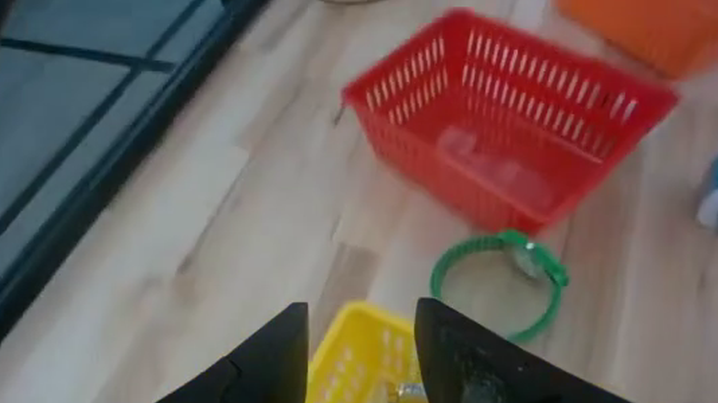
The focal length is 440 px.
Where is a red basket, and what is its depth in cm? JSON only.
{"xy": [504, 118], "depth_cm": 30.6}
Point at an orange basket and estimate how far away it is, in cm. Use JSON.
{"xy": [683, 34], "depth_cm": 27.1}
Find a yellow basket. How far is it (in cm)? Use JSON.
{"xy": [365, 357], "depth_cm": 21.3}
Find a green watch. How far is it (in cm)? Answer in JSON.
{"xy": [534, 259], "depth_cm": 22.1}
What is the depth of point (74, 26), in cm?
240.1
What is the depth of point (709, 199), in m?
0.233
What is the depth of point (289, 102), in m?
0.368
